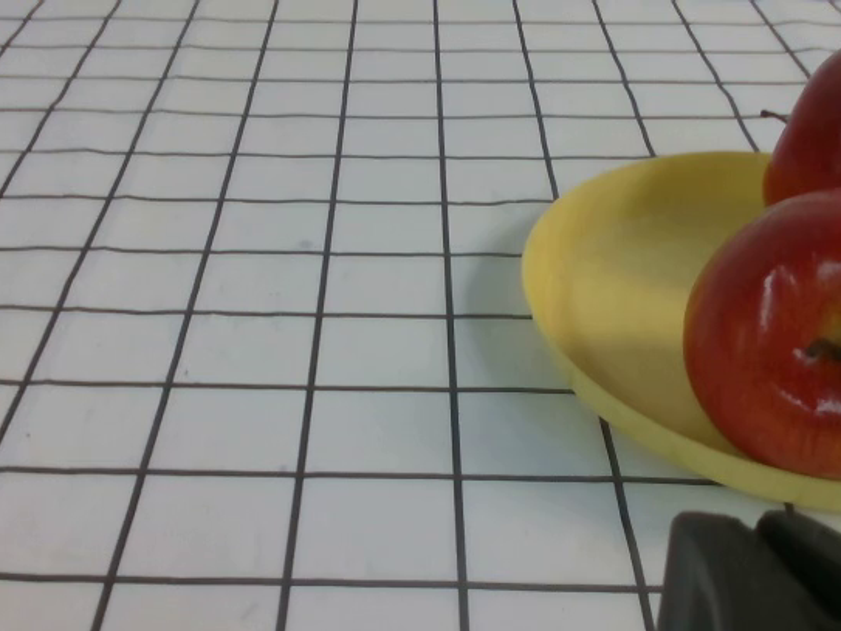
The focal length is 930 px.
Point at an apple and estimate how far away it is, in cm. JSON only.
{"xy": [792, 349], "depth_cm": 24.9}
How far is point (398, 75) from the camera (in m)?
0.502
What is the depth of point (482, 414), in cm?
30.7
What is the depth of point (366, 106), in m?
0.475
